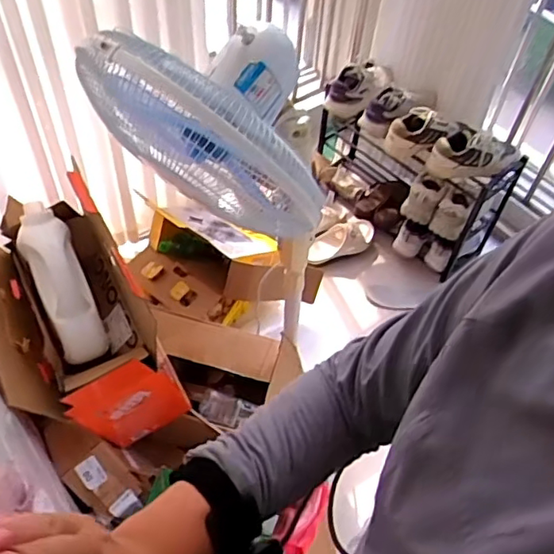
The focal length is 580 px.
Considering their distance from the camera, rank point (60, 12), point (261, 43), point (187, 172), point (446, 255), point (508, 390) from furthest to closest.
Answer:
point (446, 255), point (60, 12), point (187, 172), point (261, 43), point (508, 390)

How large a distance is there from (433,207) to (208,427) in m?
0.902

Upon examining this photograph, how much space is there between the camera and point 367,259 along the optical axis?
5.890ft

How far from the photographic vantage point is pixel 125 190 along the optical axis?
1.636m

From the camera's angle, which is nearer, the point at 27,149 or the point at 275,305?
the point at 27,149

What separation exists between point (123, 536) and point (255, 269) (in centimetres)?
120.3

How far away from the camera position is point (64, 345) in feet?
3.332

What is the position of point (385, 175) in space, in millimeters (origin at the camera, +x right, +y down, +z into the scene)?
(393, -368, 2094)

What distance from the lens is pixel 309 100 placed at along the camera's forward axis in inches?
79.71

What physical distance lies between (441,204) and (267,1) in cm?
97.8

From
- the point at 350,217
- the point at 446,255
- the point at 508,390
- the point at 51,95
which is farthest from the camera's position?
the point at 350,217

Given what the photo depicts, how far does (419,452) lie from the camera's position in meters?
0.308

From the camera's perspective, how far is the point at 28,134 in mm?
1310

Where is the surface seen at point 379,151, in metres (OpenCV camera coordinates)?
(0.327, -0.398, 1.834)

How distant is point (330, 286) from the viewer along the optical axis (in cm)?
178.6

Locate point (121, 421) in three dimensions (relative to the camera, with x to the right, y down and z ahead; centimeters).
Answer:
(-29.9, 27.8, 111.2)

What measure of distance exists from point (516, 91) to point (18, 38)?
170.3 cm

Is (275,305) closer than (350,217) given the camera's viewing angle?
Yes

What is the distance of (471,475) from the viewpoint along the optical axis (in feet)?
0.921

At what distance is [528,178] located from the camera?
1.842m

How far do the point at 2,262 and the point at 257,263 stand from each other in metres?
0.621

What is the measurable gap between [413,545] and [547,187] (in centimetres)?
176.4

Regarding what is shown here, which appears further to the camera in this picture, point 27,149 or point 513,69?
point 513,69
